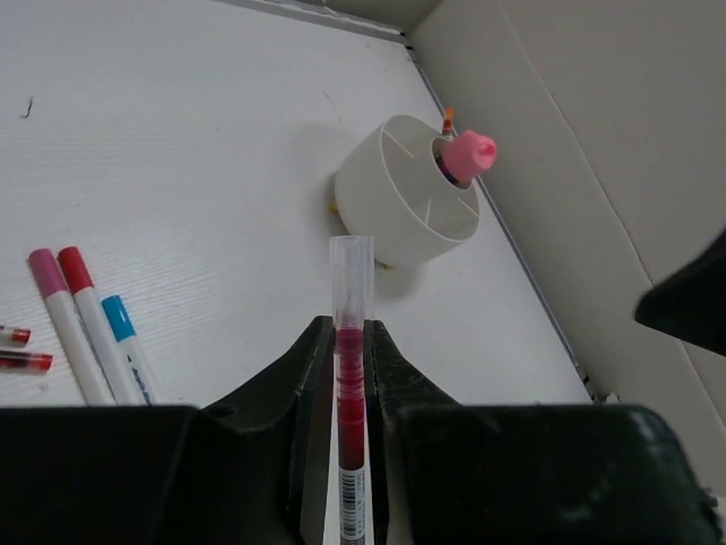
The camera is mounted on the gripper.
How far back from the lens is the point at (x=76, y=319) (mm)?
272mm
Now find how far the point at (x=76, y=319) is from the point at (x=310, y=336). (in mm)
222mm
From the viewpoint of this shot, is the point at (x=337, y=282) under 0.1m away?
No
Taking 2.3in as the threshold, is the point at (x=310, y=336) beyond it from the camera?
Yes
